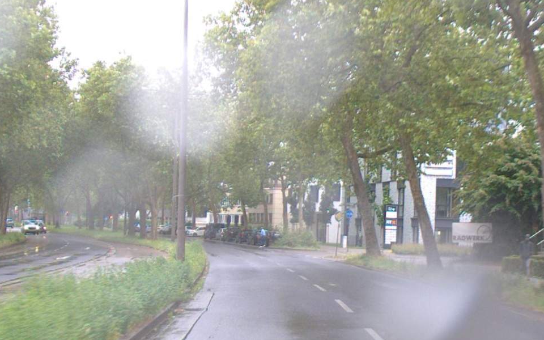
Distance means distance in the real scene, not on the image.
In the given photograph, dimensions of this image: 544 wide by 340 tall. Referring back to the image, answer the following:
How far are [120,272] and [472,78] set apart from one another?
63.3 ft

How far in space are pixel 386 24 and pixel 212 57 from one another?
2043 cm

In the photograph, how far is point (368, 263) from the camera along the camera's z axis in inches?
1640

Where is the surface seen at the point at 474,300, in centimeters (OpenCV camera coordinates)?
(497, 303, 2207)

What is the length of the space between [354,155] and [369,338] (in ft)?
112

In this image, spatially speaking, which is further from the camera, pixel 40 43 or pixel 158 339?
pixel 40 43

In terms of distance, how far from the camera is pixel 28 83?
48.8m

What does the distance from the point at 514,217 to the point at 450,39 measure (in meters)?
22.9

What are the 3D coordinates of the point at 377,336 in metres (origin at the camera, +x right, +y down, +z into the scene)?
(1.61, 2.42, 13.82)

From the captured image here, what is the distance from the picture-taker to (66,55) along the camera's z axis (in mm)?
53924

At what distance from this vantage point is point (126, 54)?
79367 millimetres

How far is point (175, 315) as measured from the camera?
17.1 metres

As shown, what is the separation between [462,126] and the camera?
29.5 m

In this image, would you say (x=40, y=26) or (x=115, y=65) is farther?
(x=115, y=65)

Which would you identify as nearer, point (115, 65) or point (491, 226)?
point (491, 226)

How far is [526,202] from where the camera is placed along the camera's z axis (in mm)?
55434

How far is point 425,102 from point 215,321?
674 inches

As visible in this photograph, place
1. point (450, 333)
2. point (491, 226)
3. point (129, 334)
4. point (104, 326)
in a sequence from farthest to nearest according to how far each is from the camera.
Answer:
point (491, 226) > point (450, 333) > point (129, 334) > point (104, 326)

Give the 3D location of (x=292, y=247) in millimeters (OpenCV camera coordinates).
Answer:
(1692, 6161, 76094)

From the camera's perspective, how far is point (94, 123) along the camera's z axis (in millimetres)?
75006

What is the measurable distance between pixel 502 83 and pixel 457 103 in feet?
12.3

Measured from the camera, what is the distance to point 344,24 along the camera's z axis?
2918 centimetres

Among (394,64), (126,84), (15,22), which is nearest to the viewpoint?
(394,64)
